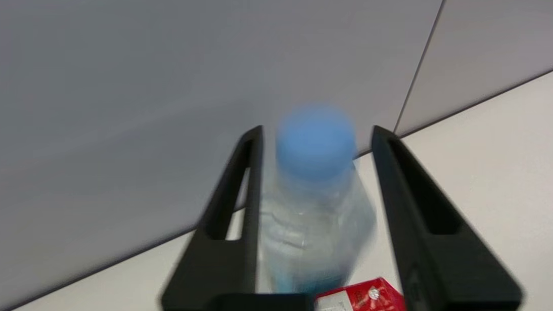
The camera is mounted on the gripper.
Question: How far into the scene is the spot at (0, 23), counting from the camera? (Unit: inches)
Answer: It's roughly 4.9in from the lens.

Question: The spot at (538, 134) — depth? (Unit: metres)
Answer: That's 0.343m.

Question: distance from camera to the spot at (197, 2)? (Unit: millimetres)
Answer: 149mm or so.

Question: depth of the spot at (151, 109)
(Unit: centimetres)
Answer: Depth: 18.3cm.

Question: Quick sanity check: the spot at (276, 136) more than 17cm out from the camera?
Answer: Yes.

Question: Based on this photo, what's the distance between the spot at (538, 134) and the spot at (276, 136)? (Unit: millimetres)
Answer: I get 312mm.

